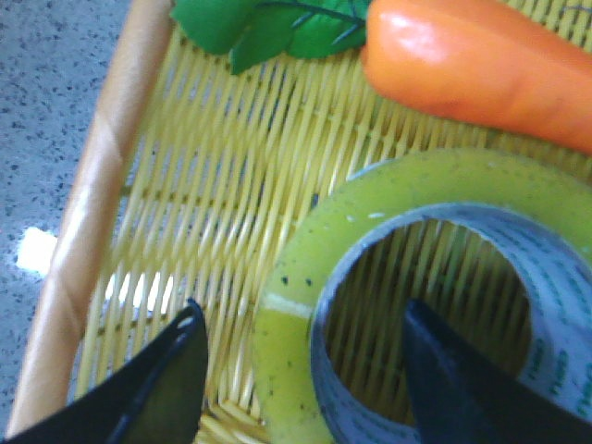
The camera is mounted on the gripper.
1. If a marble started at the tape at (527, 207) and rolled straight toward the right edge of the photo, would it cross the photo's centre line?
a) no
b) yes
a)
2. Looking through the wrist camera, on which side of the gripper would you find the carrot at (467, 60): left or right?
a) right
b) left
a)
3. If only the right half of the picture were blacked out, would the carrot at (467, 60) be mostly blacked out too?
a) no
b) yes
b)
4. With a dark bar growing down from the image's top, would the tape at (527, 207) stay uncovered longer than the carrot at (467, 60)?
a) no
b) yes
b)
